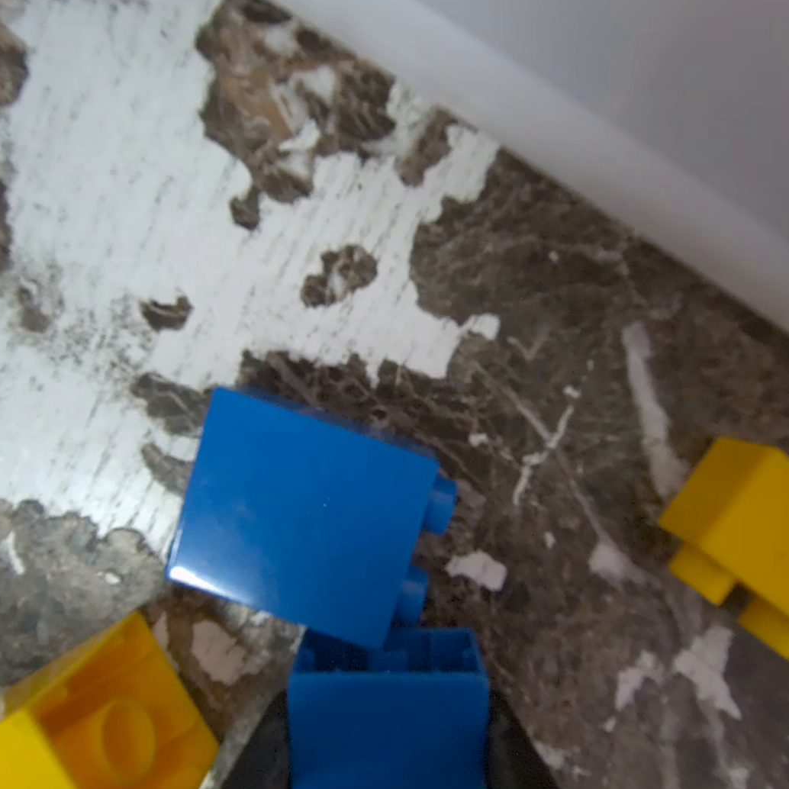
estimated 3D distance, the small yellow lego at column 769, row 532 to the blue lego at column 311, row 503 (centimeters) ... 7.3
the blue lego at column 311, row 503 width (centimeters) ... 3.8
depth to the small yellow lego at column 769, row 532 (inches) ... 3.2
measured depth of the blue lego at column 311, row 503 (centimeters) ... 8.4
